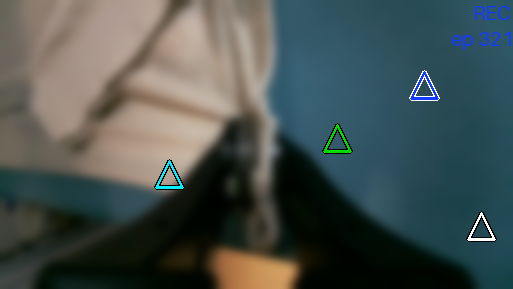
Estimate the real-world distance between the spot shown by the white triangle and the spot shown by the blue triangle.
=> 7 cm
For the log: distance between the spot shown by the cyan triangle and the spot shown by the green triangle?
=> 11 cm
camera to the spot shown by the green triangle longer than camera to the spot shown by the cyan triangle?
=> no
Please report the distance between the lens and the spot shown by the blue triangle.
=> 10 cm
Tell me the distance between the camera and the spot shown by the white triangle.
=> 9 cm
